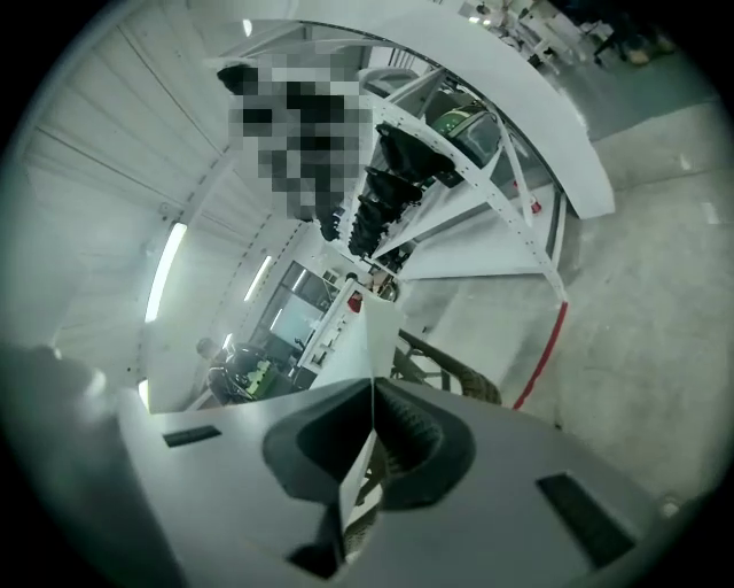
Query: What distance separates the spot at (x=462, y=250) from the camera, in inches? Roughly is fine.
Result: 48
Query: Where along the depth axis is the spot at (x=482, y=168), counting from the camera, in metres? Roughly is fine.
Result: 0.51
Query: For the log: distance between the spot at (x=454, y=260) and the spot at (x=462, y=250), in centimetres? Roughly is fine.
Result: 9
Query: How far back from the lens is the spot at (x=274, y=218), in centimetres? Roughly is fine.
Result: 329
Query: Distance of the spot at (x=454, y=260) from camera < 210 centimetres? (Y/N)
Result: Y.
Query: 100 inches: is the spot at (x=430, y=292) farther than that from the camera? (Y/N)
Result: N.
